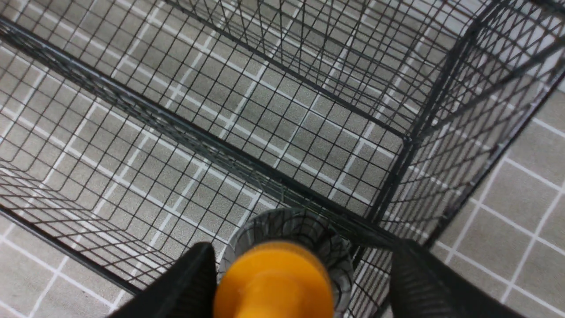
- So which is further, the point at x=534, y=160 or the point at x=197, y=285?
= point at x=534, y=160
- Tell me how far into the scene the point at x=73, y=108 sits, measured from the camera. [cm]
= 32.1
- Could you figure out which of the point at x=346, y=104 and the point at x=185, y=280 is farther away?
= point at x=346, y=104
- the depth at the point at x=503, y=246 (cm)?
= 30.1
